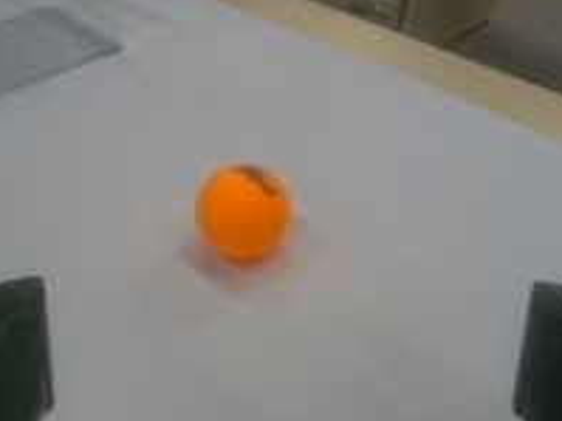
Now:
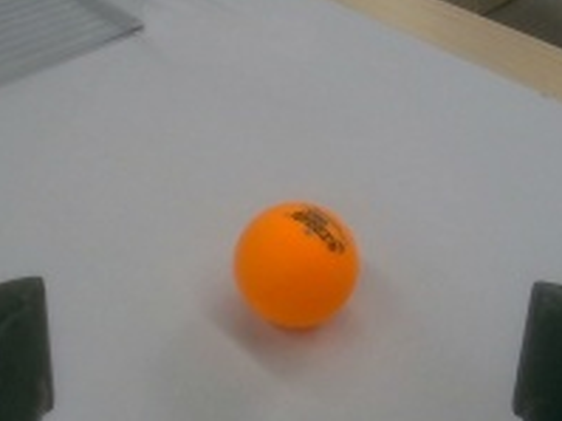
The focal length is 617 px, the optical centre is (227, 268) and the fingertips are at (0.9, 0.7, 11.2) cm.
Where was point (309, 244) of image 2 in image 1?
[249, 190]
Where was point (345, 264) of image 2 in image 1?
[278, 204]
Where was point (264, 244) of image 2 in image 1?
[216, 192]
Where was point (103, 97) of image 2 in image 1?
[88, 102]
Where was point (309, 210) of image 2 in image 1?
[250, 166]
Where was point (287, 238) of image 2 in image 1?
[233, 187]
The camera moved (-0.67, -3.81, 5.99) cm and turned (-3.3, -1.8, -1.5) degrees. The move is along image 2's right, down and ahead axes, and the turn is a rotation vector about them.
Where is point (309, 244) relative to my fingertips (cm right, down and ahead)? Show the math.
Same point in image 1: (249, 190)
Lens distortion: small
With the camera's turn undone = (249, 190) rotated by (3.3, 1.8, 1.5) degrees = (271, 154)
Parallax in y = 154 - 244 = -90 px
Pixels from centre = 154 - 268 = -114 px
Depth = (focal length × move down - pixels from centre × move ahead) / parallax = (617 × (-3.81) - (-114) × 5.99) / (-90) = (-2350.77 - (-682.86)) / (-90) = -1667.91 / (-90) = 18.5 cm
Right of the camera = (x - centre x) × depth / focal length = (309 - 227) × 18.5 / 617 = 2.5 cm
Down from the camera = (y - centre y) × depth / focal length = (244 - 268) × 18.5 / 617 = -0.7 cm
Offset = (right, down, depth) - fingertips = (2.5, -0.7, 18.5) - (0.9, 0.7, 11.2) = (1.6, -1.4, 7.3) cm
Between the fingers? no
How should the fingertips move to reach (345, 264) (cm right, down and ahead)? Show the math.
Same point in image 1: (278, 204)
Lens distortion: small
With the camera's turn undone = (278, 204) rotated by (3.3, 1.8, 1.5) degrees = (300, 169)
Parallax in y = 169 - 264 = -95 px
Pixels from centre = 169 - 268 = -99 px
Depth = (focal length × move down - pixels from centre × move ahead) / parallax = (617 × (-3.81) - (-99) × 5.99) / (-95) = (-2350.77 - (-593.01)) / (-95) = -1757.76 / (-95) = 18.5 cm
Right of the camera = (x - centre x) × depth / focal length = (345 - 227) × 18.5 / 617 = 3.5 cm
Down from the camera = (y - centre y) × depth / focal length = (264 - 268) × 18.5 / 617 = -0.1 cm
Offset = (right, down, depth) - fingertips = (3.5, -0.1, 18.5) - (0.9, 0.7, 11.2) = (2.6, -0.8, 7.3) cm
Between the fingers? no
